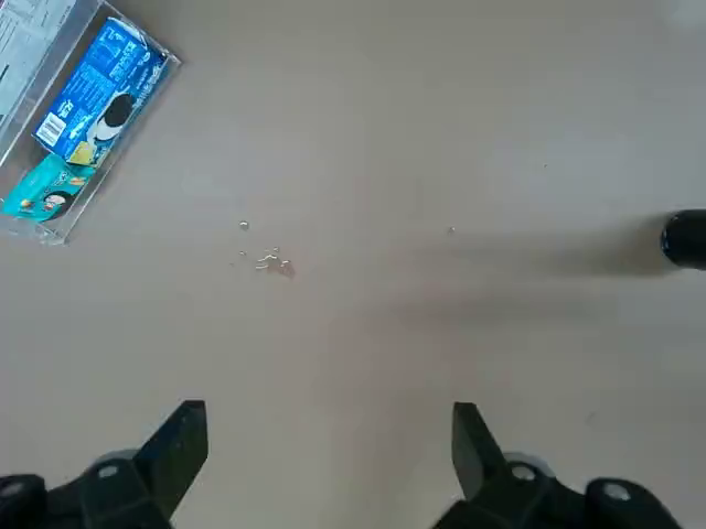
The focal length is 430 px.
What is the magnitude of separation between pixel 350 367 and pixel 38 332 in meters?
0.469

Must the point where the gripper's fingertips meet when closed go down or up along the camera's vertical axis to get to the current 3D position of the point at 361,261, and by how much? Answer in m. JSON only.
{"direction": "up", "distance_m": 0.064}

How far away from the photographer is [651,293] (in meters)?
0.641

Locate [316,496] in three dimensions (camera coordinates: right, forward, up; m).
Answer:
(-0.062, 0.681, -0.362)

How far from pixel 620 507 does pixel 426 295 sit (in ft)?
1.814

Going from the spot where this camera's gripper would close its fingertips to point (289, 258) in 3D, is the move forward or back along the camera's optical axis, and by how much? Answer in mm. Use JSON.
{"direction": "forward", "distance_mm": 467}

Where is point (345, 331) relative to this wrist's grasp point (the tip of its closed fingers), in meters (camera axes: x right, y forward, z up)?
(-0.005, 0.485, -0.040)

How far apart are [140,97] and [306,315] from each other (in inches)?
14.67

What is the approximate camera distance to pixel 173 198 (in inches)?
23.91

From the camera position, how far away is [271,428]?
0.662 meters

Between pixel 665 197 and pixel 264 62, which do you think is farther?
pixel 665 197

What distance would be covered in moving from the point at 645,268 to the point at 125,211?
2.522 feet

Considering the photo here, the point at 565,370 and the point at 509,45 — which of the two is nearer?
the point at 509,45

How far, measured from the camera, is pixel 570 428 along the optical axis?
0.670 metres

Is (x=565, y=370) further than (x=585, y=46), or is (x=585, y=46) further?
(x=565, y=370)

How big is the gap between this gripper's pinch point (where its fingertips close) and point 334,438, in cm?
55.3

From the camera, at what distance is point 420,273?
2.067ft

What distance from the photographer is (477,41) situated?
583 millimetres

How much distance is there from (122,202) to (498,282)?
0.556 m

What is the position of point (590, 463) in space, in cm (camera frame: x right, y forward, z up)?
(37.8, 68.0, -31.0)

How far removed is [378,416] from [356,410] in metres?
0.035

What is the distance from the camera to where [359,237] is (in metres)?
0.621

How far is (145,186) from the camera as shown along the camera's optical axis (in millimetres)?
604

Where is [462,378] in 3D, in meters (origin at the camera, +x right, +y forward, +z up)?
(0.165, 0.655, -0.166)

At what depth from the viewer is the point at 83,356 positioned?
0.639 m
